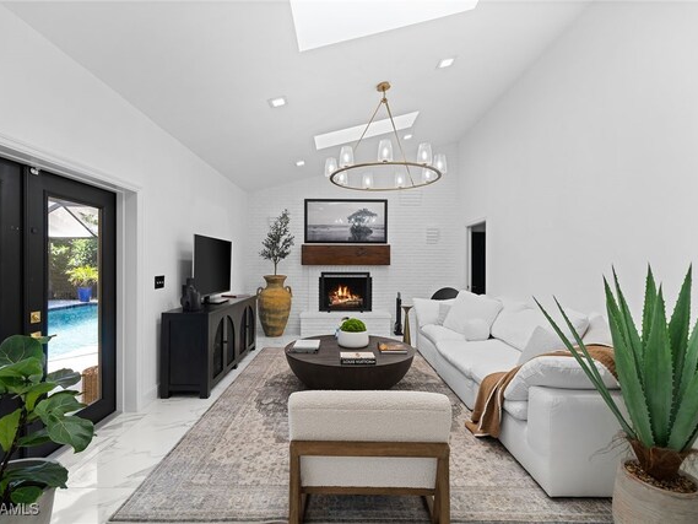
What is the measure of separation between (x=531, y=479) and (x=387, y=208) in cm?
489

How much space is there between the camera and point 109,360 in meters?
2.97

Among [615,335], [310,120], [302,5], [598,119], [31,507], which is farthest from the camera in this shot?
[310,120]

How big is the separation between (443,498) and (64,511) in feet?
5.89

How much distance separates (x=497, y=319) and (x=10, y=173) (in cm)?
406

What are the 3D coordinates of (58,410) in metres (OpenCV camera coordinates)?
(-0.92, 0.47, 1.21)

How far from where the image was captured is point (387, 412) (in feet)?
5.09

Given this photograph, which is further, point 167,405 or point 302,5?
point 167,405

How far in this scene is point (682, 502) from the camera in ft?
4.50

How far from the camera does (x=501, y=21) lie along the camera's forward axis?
3.08 metres

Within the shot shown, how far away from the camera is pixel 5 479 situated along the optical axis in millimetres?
1205

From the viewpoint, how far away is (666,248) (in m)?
2.34

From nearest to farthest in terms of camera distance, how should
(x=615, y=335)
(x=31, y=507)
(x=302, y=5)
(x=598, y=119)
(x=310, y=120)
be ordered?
(x=31, y=507) → (x=615, y=335) → (x=302, y=5) → (x=598, y=119) → (x=310, y=120)

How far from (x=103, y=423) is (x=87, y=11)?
8.76ft

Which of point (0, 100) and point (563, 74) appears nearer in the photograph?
point (0, 100)

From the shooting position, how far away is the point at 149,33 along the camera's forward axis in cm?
218

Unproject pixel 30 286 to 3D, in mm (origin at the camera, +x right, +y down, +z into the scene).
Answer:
(-1809, 139, 2167)

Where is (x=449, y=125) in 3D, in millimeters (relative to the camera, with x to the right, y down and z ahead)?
(1444, -1957, 5523)

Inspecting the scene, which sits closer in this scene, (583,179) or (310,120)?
(583,179)

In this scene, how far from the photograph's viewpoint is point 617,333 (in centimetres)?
158

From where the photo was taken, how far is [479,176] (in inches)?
216

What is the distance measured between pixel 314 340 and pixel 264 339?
246 cm

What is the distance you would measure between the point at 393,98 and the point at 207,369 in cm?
326
